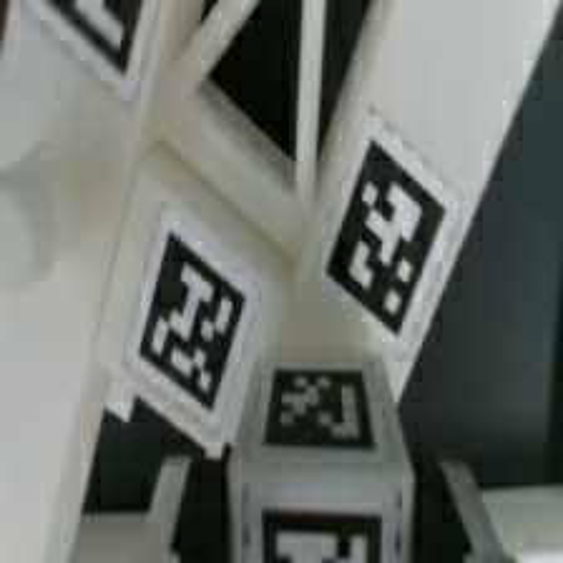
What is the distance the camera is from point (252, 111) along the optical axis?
18.3 cm

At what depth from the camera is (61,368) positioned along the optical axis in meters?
0.102

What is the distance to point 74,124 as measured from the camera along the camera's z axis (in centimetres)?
9.0

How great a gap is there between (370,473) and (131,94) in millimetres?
68

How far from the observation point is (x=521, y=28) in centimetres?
8.4

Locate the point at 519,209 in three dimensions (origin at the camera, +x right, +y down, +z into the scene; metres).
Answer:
(0.112, -0.018, 0.191)

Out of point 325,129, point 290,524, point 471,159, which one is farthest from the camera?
point 325,129

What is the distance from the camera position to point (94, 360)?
0.105 m

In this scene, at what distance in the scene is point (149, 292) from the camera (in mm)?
98

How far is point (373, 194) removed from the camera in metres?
0.092

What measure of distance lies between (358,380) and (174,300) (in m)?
0.047

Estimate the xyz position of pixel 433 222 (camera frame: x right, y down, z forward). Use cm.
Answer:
(3.4, -0.7, 9.2)

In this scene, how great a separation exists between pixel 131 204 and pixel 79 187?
1.2 centimetres

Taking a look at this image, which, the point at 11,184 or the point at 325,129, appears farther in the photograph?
the point at 325,129

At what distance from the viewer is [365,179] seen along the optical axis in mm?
91

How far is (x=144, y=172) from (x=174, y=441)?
0.448 ft

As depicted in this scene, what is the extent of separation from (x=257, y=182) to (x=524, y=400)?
0.179 metres

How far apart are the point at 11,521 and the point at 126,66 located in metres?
0.080

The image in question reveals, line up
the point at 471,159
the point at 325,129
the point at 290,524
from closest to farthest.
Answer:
the point at 290,524, the point at 471,159, the point at 325,129

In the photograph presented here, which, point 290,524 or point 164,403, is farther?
point 164,403

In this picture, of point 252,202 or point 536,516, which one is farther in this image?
point 536,516

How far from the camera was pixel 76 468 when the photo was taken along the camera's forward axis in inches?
4.65

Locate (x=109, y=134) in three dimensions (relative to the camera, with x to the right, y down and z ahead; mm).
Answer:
(-40, -18, 91)
